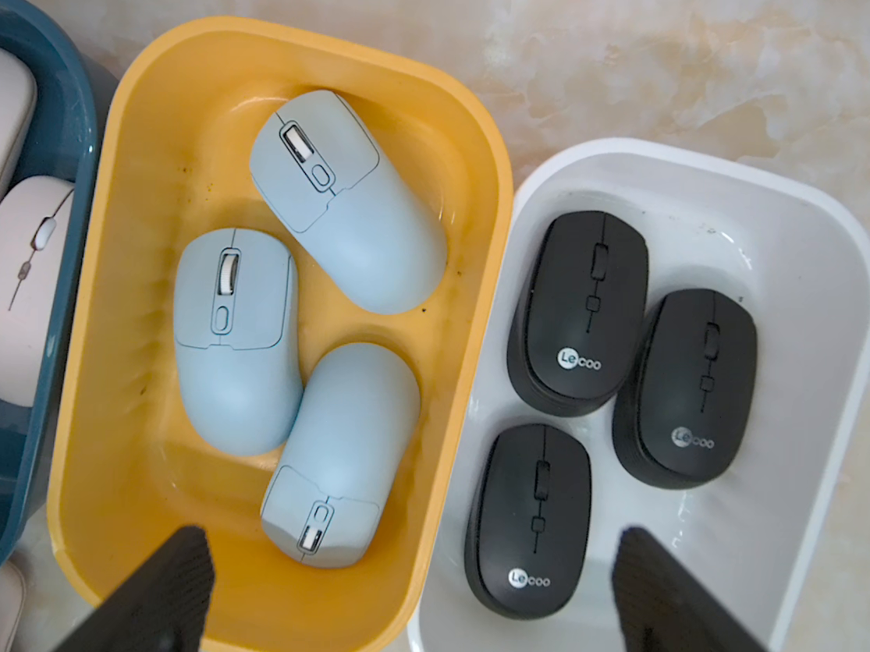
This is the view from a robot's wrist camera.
Prompt: How wide is the light blue mouse at x=235, y=277 where the fingers would close on it? Give it in cm.
Response: around 5.5 cm

Prompt: How far is the light blue mouse at x=235, y=277 from the yellow bin at x=141, y=478? Give it in cm.
Response: around 11.9 cm

Prompt: How far does the light blue mouse at x=235, y=277 lie from the point of view of this shot? Give it in cm.
Response: around 24.4 cm

Prompt: How far back from the lens is the yellow bin? Give it in cm.
Response: around 27.5 cm

